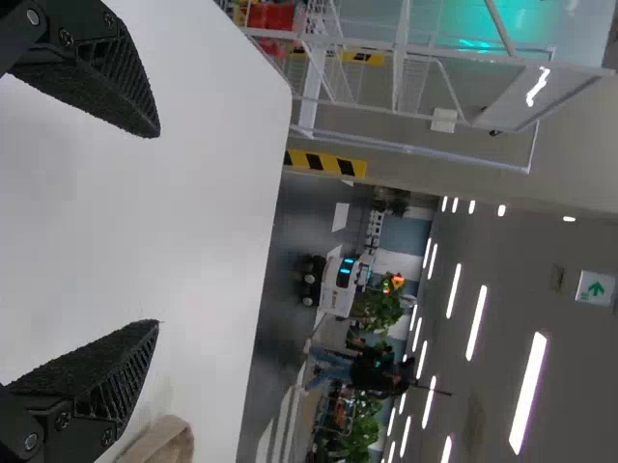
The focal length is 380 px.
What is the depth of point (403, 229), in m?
11.54
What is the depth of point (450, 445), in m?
5.89
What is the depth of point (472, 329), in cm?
596.4
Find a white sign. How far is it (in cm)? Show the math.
Pixel: (595, 289)
Edge pixels: (593, 303), (598, 274)
Span in the image = sqrt((598 - 593)^2 + (303 - 274)^2) = 29 px
Actual span ≈ 21.3 cm
Distance = focal length * actual span / span in the image = 380 * 21.3 / 29 = 279.1 cm
